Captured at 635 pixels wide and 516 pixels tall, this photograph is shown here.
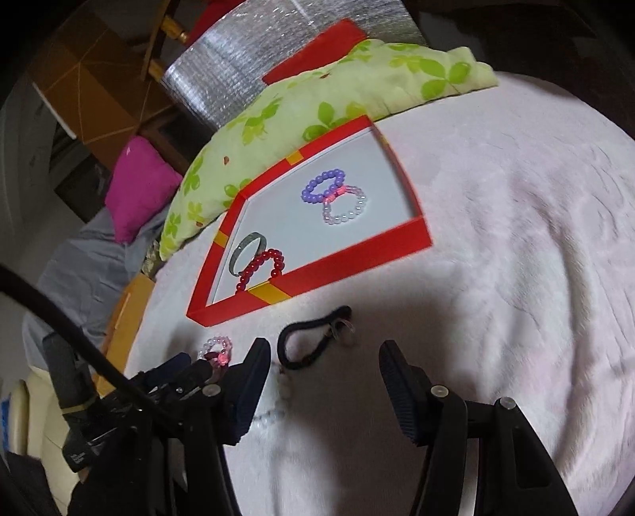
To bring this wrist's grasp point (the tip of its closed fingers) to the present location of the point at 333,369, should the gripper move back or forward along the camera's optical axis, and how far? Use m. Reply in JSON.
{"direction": "forward", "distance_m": 0.024}

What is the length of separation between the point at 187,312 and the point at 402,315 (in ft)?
0.78

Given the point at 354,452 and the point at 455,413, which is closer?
the point at 455,413

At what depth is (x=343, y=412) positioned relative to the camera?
13.2 cm

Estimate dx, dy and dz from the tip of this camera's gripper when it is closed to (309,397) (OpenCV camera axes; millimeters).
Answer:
(-9, 43, 22)

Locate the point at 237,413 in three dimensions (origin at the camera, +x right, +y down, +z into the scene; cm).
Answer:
(-2.8, 4.6, 7.0)

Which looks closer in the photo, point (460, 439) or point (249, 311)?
point (460, 439)

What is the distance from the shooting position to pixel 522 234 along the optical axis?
124mm

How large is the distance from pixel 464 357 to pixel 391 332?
49 millimetres

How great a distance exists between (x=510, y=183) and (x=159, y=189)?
3.188 feet

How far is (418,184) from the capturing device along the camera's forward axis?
0.21 metres

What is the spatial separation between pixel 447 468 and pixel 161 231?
0.92 metres

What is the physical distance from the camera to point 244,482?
0.443 ft

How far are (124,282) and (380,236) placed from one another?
2.965ft

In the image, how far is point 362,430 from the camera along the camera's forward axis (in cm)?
12.0

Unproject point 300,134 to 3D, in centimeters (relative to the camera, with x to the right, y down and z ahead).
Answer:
(-3.7, -24.9, 36.6)

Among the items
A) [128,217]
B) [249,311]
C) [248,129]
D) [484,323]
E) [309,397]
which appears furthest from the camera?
[128,217]

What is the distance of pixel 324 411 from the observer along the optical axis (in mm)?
139

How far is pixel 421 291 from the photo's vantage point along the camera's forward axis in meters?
0.15

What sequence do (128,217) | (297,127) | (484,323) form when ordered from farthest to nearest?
1. (128,217)
2. (297,127)
3. (484,323)

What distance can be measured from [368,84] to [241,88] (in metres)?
0.77

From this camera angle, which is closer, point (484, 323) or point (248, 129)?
point (484, 323)

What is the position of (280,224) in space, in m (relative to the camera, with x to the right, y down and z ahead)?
(-0.050, -0.067, 0.293)

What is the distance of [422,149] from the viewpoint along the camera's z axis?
23.8 centimetres

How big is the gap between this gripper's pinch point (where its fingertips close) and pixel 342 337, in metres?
0.04

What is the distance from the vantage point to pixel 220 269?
32.4 cm

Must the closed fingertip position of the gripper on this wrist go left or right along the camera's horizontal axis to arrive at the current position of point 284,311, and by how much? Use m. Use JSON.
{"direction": "left", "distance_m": 0.033}
